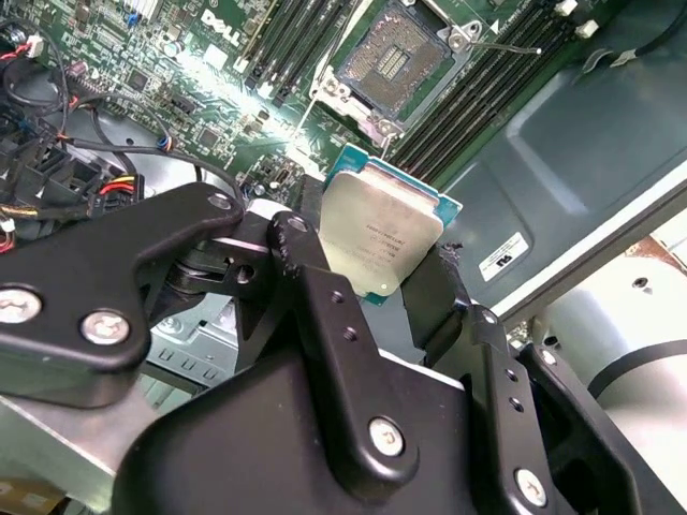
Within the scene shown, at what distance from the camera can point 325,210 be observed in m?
0.140

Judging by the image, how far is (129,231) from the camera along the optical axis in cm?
7.9

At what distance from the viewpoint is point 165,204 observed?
3.61 inches

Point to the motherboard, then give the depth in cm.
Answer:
(184,119), 30.3 cm

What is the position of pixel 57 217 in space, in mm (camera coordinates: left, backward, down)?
(172, -255, -23)

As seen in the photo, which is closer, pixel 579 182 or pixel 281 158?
pixel 579 182

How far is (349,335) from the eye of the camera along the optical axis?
79mm

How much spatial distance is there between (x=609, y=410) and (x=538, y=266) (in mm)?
195

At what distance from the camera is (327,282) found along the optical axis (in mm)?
89

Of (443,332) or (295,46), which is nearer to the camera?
(443,332)

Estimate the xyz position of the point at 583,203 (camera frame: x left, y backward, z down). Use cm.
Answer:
(-11.9, -20.8, -2.6)

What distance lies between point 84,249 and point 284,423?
0.143 feet

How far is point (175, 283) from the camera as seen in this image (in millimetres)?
98

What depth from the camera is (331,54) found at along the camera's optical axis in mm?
269

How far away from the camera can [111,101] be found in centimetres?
29.7

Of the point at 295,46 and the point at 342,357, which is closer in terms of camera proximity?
the point at 342,357

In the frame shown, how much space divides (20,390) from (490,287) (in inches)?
8.41

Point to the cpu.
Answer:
[381, 230]

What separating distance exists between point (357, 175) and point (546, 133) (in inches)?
7.39
